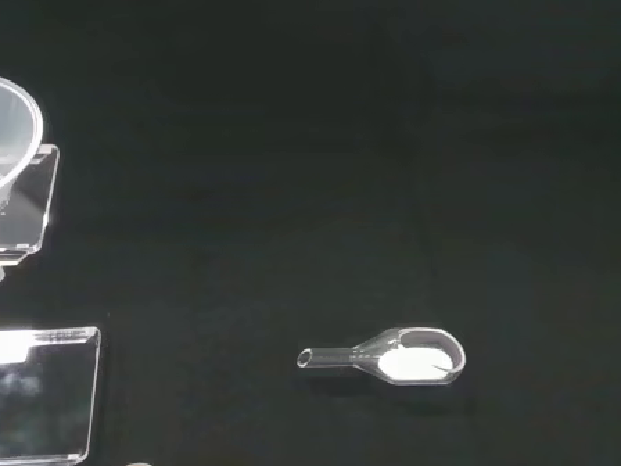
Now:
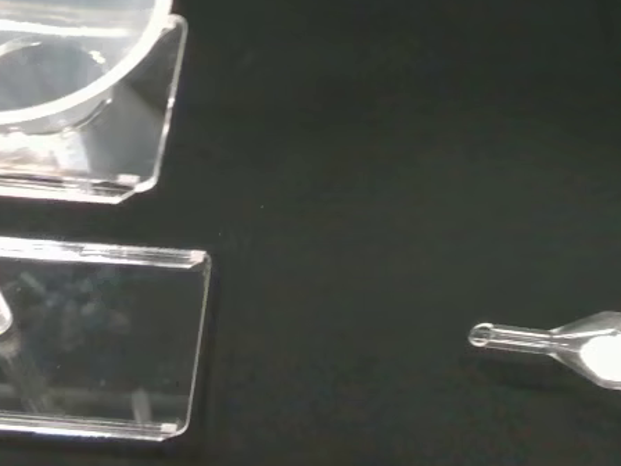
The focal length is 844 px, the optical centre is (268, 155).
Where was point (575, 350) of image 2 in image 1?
[372, 360]
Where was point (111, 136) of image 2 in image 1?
[10, 224]
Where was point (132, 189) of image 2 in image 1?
[25, 253]
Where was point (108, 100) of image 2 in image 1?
[7, 201]
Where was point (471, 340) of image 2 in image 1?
[298, 363]
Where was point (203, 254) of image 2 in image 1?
[94, 329]
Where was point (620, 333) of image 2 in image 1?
[399, 343]
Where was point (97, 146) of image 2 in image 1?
[1, 230]
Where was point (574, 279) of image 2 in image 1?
[374, 314]
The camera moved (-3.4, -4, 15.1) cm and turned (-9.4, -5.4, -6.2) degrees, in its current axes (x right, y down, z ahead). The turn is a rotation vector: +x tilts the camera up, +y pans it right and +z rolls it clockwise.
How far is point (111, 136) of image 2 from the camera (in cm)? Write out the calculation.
In image 1: (10, 224)
Lens distortion: small
Corrected for the turn = (10, 224) rotated by (9.4, 5.4, 6.2) degrees = (96, 62)
Shift in y = 62 - 136 = -74 px
Pixels from centre = 62 - 155 = -93 px
Depth = (focal length · move down - pixels from centre · move ahead) / shift = (844 · (-4) - (-93) · 15.1) / (-74) = (-3376 - (-1404.3)) / (-74) = -1971.7 / (-74) = 26.6 cm
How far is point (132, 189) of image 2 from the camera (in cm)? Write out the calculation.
In image 1: (25, 253)
Lens distortion: small
Corrected for the turn = (25, 253) rotated by (9.4, 5.4, 6.2) degrees = (108, 92)
Shift in y = 92 - 189 = -97 px
Pixels from centre = 92 - 155 = -63 px
Depth = (focal length · move down - pixels from centre · move ahead) / shift = (844 · (-4) - (-63) · 15.1) / (-97) = (-3376 - (-951.3)) / (-97) = -2424.7 / (-97) = 25.0 cm
